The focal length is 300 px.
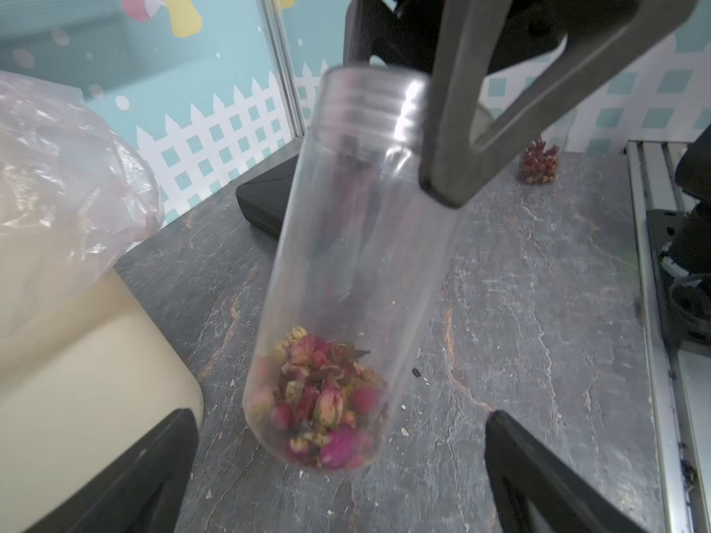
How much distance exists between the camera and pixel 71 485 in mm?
172

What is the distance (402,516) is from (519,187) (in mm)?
455

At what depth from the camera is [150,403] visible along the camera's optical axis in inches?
8.26

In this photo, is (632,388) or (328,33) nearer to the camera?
(632,388)

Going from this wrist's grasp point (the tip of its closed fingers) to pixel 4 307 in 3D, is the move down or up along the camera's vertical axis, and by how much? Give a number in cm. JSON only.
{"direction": "up", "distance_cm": 3.4}

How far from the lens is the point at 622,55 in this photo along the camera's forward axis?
80 mm

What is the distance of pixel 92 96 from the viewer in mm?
459

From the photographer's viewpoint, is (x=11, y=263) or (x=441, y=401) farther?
(x=441, y=401)

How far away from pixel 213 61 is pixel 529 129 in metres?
0.745

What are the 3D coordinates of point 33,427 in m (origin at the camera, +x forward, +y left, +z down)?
(0.146, 0.166, 0.078)

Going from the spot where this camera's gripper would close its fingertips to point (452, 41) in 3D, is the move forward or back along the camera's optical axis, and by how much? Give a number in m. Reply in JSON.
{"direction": "back", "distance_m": 0.027}

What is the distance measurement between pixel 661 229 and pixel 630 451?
26.3cm

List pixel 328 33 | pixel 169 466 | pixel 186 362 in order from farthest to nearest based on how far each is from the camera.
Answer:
pixel 328 33 > pixel 186 362 > pixel 169 466

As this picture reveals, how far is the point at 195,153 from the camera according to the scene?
62.7 cm

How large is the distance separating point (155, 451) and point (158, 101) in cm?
66.7

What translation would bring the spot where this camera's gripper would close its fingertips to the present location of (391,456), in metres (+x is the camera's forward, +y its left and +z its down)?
(0.145, -0.034, 0.093)

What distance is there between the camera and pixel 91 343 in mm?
164

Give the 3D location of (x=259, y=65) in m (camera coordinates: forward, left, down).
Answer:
(0.712, 0.239, -0.466)

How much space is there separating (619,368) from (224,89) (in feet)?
2.603

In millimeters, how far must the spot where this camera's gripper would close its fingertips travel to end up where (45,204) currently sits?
142

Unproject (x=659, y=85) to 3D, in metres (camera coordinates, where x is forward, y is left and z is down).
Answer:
(0.476, -0.462, -0.260)

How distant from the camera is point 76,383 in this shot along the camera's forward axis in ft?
0.526

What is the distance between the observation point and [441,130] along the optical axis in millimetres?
73

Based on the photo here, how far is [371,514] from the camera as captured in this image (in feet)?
0.713

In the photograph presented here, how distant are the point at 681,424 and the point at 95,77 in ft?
2.666

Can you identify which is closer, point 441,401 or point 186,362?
point 441,401

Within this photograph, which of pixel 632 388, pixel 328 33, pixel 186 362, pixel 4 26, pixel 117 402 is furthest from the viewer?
pixel 328 33
